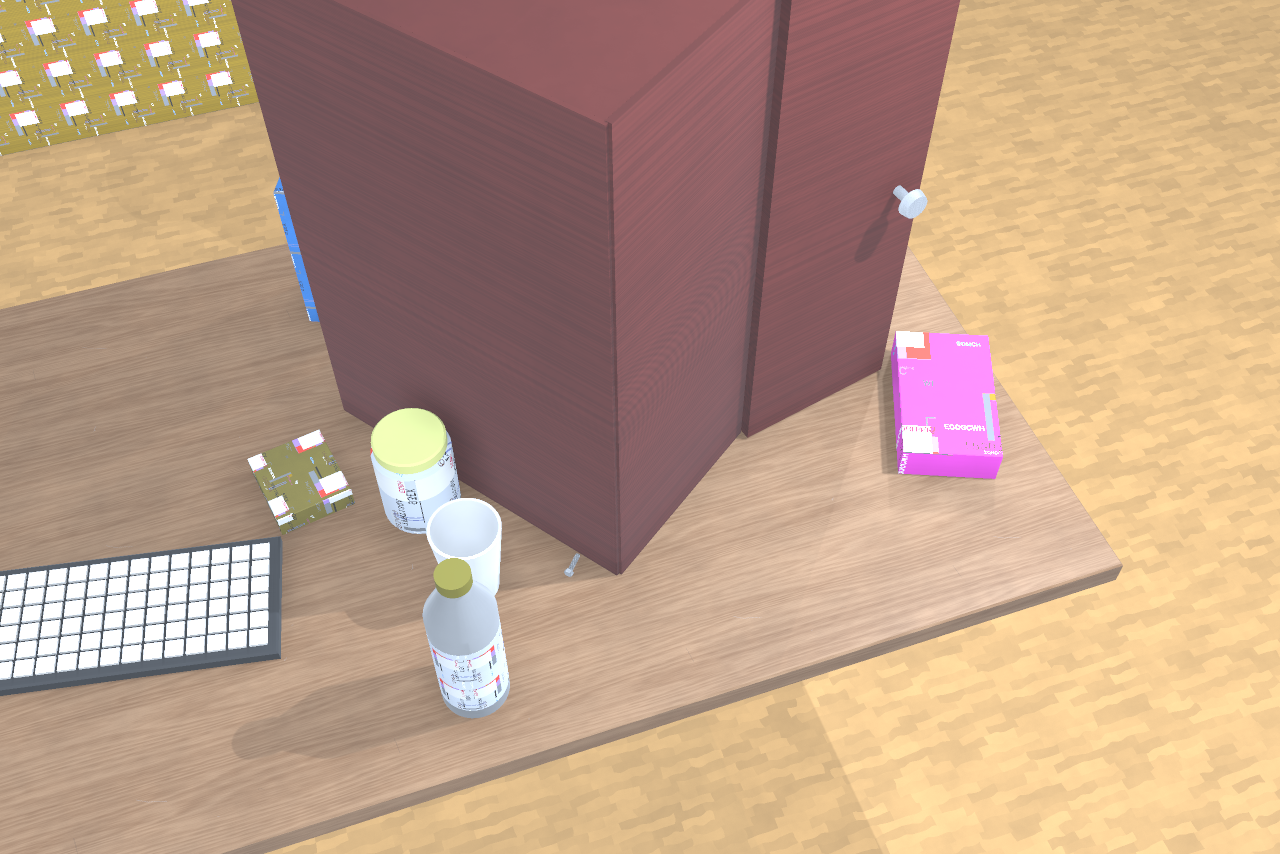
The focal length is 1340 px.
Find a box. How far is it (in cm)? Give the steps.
Position in the image: (945, 405)
Edges: (894, 408), (995, 401)
Apparent span = √((995 - 894)² + (408 - 401)²) = 101 px
Physical span ≈ 10.5 cm
Distance = focal length · physical span / apparent span = 1340 · 10.5 / 101 = 139.3 cm
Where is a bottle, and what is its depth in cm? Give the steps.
Position in the image: (466, 641)
Edges: (429, 644), (501, 631)
Apparent span = √((501 - 429)² + (644 - 631)²) = 73 px
Physical span ≈ 6.0 cm
Distance = focal length · physical span / apparent span = 1340 · 6.0 / 73 = 110.1 cm
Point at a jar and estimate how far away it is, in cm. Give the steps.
Position in the image: (413, 467)
Edges: (377, 480), (454, 460)
Apparent span = √((454 - 377)² + (480 - 460)²) = 80 px
Physical span ≈ 7.3 cm
Distance = focal length · physical span / apparent span = 1340 · 7.3 / 80 = 122.3 cm
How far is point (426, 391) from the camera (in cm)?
127.3
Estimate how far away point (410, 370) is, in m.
1.263
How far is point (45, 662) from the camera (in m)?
1.214
